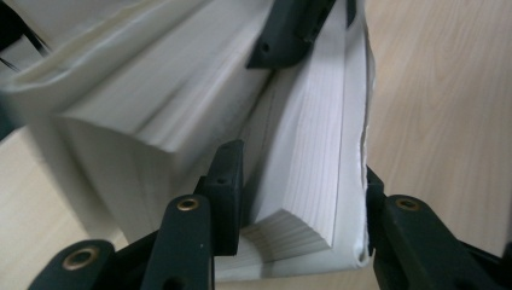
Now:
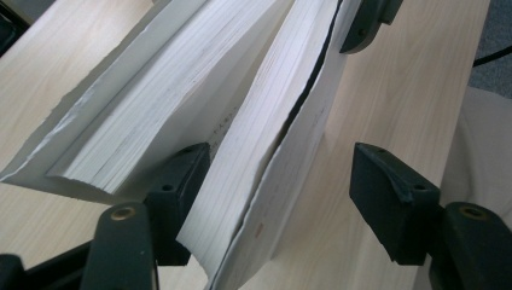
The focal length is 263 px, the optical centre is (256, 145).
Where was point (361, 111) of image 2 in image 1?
[386, 151]
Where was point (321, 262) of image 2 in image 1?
out of view
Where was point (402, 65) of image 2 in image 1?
[433, 101]
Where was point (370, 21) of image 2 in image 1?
moved
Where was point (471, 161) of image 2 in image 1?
out of view
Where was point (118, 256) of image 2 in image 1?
on the gripper
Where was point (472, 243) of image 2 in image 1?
on the gripper
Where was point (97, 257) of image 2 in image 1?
on the gripper
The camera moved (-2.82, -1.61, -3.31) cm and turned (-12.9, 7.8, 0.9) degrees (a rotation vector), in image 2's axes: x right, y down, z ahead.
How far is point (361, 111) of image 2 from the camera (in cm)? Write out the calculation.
Same point in image 1: (386, 151)
Lens distortion: small
Without the rotation = (386, 151) rotated by (12.9, -7.8, -0.9) degrees = (346, 91)
Disparity in y = 91 − 111 = -20 px
Pixels from centre = 91 − 145 = -54 px
Depth = (focal length × move down − pixels from centre × move ahead) / disparity = (263 × (-1.61) − (-54) × (-3.31)) / (-20) = (-423.43 − 178.74) / (-20) = -602.17 / (-20) = 30.1 cm
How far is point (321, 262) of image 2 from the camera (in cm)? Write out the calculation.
Same point in image 1: out of view, so can't triangulate
Estimated depth ≈ 24.4 cm
